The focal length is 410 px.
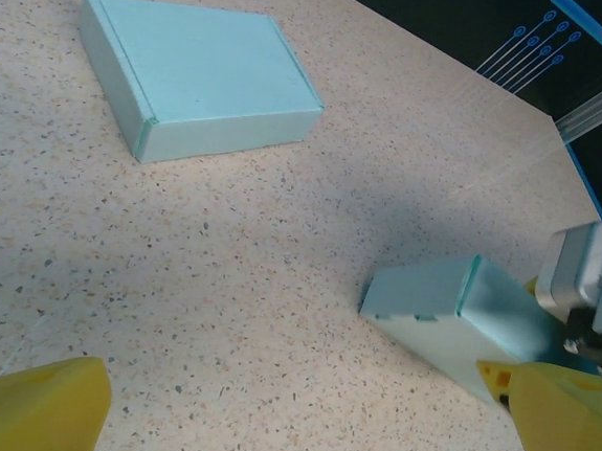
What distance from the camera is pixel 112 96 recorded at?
272mm

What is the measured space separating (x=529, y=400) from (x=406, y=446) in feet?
0.750

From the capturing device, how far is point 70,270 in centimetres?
21.9

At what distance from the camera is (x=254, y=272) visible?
0.280 m

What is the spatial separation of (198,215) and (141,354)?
0.322 ft

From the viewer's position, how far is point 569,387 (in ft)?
0.244

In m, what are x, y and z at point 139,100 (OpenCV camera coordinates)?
(-0.096, -0.074, 0.244)

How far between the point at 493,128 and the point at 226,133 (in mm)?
492

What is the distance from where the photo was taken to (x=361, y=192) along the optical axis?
1.252ft

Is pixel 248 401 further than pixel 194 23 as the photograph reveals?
No

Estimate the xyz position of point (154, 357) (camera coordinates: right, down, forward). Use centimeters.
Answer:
(-8.0, 7.2, 22.1)

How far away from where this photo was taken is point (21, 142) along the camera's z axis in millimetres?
237

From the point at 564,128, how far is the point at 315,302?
30.43 inches

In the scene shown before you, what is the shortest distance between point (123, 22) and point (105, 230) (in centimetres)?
13.7

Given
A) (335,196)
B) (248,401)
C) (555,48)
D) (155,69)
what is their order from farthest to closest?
(555,48)
(335,196)
(155,69)
(248,401)

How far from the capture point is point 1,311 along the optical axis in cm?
19.5

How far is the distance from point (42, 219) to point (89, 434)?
17.4 cm

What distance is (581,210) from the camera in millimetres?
669

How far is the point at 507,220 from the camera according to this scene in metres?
0.512

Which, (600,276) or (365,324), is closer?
(600,276)

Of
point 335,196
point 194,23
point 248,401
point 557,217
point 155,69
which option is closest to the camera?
point 248,401

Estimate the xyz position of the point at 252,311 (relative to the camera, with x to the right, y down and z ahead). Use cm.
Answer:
(-3.2, 5.6, 26.6)

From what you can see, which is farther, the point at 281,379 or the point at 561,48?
the point at 561,48
